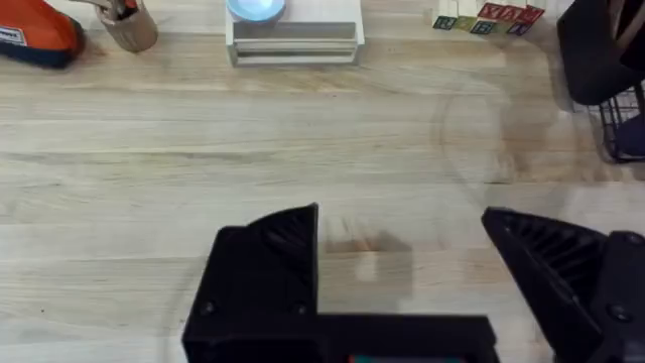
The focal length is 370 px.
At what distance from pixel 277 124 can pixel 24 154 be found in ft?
1.075

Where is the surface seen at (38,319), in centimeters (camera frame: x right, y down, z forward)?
(-32.8, 15.6, 42.9)

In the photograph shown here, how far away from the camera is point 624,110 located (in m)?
0.569

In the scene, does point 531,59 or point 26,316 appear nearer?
point 26,316

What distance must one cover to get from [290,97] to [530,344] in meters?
0.460

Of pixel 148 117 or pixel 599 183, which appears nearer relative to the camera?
pixel 148 117

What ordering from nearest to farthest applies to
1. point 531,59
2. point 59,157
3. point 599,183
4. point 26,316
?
point 26,316 < point 59,157 < point 599,183 < point 531,59

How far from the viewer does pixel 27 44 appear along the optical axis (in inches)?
18.72

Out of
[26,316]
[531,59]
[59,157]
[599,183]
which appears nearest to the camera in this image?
[26,316]

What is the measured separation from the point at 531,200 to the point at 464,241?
122 millimetres

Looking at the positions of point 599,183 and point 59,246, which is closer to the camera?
point 59,246

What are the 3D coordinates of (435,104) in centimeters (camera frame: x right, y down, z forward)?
(17.3, -12.0, 54.6)

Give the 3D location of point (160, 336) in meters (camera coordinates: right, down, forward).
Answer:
(-0.189, 0.179, 0.436)

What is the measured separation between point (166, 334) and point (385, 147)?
369 mm

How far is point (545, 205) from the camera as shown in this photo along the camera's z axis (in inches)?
20.58

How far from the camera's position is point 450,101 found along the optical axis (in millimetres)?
550

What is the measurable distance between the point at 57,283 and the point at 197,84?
1.007 ft

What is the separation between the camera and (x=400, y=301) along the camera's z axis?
47.2 cm

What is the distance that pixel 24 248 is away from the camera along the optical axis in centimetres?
44.6

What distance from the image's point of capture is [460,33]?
581 millimetres

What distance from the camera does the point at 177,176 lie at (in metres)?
0.484

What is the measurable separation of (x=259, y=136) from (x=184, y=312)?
0.799ft

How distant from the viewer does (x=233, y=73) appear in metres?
0.529
